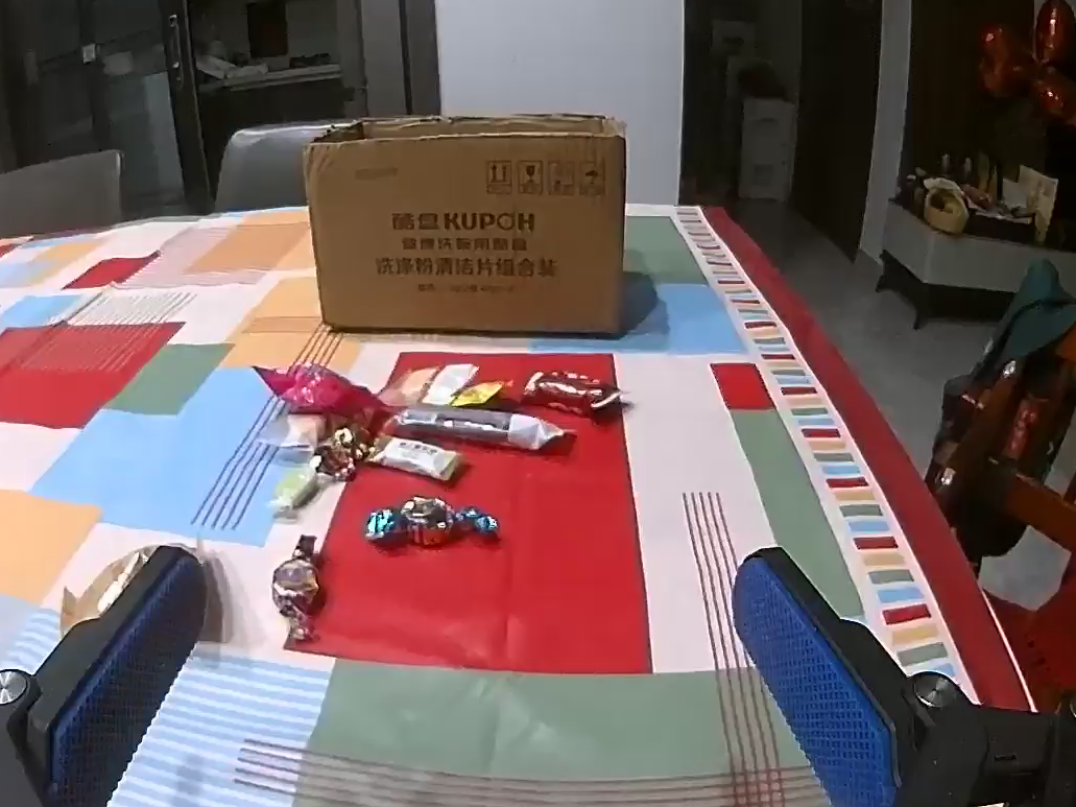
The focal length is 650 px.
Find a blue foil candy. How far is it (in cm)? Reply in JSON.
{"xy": [430, 523], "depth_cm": 30.1}
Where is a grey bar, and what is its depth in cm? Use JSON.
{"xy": [477, 424], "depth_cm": 37.0}
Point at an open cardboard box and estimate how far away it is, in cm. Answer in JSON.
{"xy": [469, 226], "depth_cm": 44.7}
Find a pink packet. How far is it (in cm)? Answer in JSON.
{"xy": [320, 393], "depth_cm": 37.6}
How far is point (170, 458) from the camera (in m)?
0.372
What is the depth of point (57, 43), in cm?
155.1
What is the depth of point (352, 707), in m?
0.226
